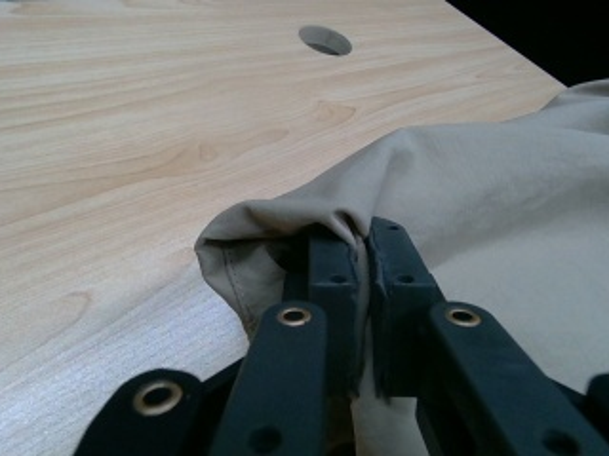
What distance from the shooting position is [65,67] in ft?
0.848

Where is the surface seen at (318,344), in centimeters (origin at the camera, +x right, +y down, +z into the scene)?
(0.2, 1.9, 6.5)

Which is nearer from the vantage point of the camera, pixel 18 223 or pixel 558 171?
pixel 558 171

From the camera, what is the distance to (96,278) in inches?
7.04

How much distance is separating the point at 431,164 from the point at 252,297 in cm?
8.1

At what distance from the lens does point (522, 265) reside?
158 millimetres

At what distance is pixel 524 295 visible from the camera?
0.149m

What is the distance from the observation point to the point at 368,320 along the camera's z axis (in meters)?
0.090

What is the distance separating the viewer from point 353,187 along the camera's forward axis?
118mm

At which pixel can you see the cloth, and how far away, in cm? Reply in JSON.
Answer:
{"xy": [518, 200], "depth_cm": 15.9}

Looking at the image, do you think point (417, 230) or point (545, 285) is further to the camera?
point (545, 285)

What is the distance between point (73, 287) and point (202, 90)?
0.160 m

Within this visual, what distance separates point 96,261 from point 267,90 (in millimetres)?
174

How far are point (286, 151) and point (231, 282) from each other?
0.155m

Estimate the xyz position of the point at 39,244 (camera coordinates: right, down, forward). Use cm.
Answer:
(-11.6, 0.7, 18.2)

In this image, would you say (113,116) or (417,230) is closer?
(417,230)

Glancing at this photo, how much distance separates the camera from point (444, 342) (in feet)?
0.216

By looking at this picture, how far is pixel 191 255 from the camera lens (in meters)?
0.198
